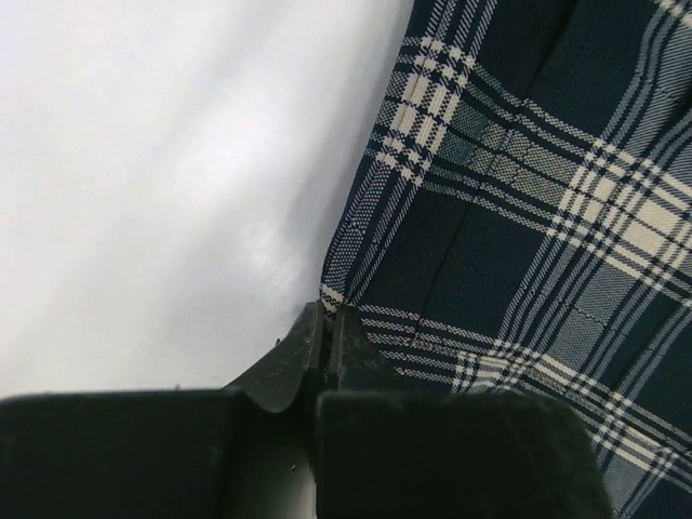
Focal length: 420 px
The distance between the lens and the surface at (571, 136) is 0.150 metres.
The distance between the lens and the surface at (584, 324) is 0.174 metres.
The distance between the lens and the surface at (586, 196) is 0.158 metres.
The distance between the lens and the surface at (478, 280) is 0.162 metres.
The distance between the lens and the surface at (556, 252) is 0.164 metres.
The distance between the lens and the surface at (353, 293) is 0.156 metres.
